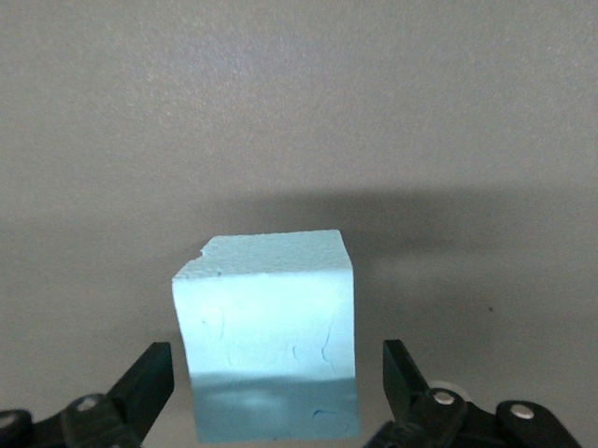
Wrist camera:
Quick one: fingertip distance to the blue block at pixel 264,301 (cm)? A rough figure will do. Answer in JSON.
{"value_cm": 7}
